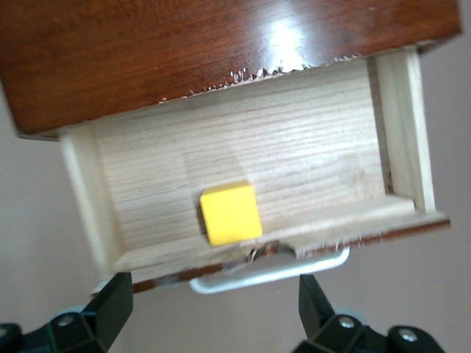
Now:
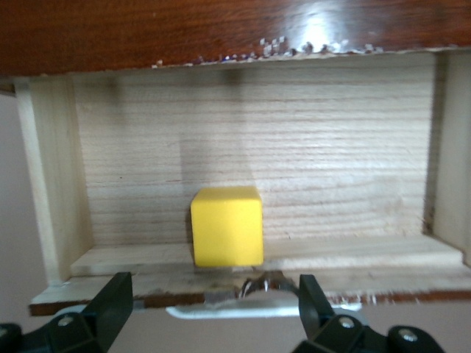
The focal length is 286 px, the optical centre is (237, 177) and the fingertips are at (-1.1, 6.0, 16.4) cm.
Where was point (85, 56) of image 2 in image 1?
[113, 104]
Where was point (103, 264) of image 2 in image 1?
[139, 259]
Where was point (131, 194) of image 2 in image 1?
[150, 203]
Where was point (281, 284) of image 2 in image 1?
[279, 249]
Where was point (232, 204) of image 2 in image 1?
[232, 191]
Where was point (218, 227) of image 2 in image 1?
[224, 212]
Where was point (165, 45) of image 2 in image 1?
[166, 87]
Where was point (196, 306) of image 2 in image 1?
[217, 274]
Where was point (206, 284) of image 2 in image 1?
[222, 257]
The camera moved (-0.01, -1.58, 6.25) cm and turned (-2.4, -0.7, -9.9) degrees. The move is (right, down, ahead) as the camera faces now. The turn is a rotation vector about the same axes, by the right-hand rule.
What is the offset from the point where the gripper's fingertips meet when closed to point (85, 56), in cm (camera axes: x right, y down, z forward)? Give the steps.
Match in image 1: (113, 104)
Lens distortion: small
Without the rotation = (113, 104) rotated by (2.4, 0.7, 9.9) degrees = (131, 71)
Shift in x = 131 − 85 = 46 px
Pixels from centre = 131 − 237 = -106 px
Depth = (focal length × move right − pixels from centre × move ahead) ÷ shift = (286 × (-0.01) − (-106) × 6.25) ÷ 46 = (-2.86 − (-662.5)) ÷ 46 = 659.64 ÷ 46 = 14.3 cm
Right of the camera = (x − centre x) × depth ÷ focal length = (85 − 237) × 14.3 ÷ 286 = -7.6 cm
Down from the camera = (y − centre y) × depth ÷ focal length = (56 − 177) × 14.3 ÷ 286 = -6.1 cm
From the fingertips = (right, down, depth) − fingertips = (-7.6, -6.1, 14.3) − (-1.1, 6.0, 16.4) = (-6.5, -12.1, -2.1) cm
Would closing now pinch that exact spot? no
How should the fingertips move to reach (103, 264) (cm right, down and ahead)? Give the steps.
Match in image 1: (139, 259)
Lens distortion: small
Without the rotation = (139, 259) rotated by (2.4, 0.7, 9.9) degrees = (132, 228)
Shift in y = 228 − 264 = -36 px
Pixels from centre = 228 − 177 = 51 px
Depth = (focal length × move down − pixels from centre × move ahead) ÷ shift = (286 × (-1.58) − 51 × 6.25) ÷ (-36) = (-451.88 − 318.75) ÷ (-36) = -770.63 ÷ (-36) = 21.4 cm
Right of the camera = (x − centre x) × depth ÷ focal length = (103 − 237) × 21.4 ÷ 286 = -10.0 cm
Down from the camera = (y − centre y) × depth ÷ focal length = (264 − 177) × 21.4 ÷ 286 = 6.5 cm
From the fingertips = (right, down, depth) − fingertips = (-10.0, 6.5, 21.4) − (-1.1, 6.0, 16.4) = (-8.9, 0.5, 5.0) cm
Would closing now pinch that exact spot? no
